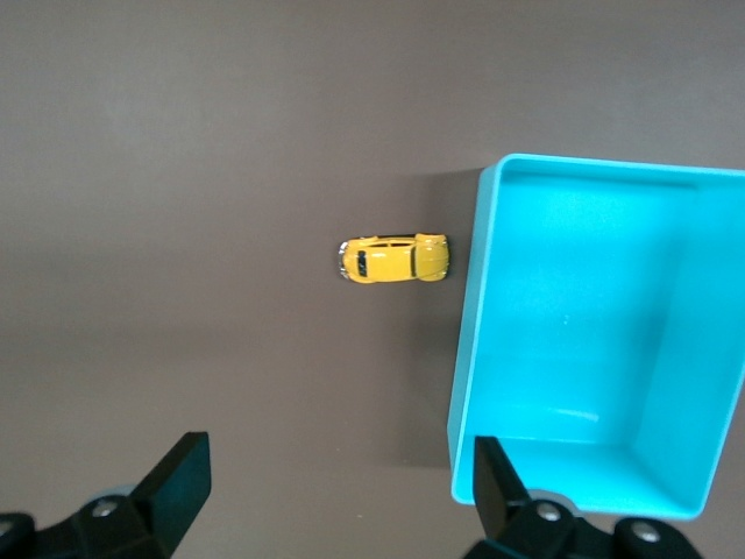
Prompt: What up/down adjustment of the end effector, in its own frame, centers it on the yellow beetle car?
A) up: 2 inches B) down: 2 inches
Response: A

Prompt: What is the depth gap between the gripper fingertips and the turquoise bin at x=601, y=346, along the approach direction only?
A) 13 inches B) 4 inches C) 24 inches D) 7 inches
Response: A

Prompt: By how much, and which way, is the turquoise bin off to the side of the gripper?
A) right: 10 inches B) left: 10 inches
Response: A

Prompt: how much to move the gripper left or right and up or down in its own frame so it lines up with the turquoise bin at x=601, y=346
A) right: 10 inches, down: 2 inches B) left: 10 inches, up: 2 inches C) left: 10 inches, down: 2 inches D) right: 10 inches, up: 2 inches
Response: A

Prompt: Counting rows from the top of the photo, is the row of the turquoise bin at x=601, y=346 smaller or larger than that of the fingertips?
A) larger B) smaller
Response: B

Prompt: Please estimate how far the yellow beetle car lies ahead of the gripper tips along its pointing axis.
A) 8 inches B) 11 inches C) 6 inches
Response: B

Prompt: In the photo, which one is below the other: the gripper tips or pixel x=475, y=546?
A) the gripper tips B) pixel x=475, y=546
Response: B

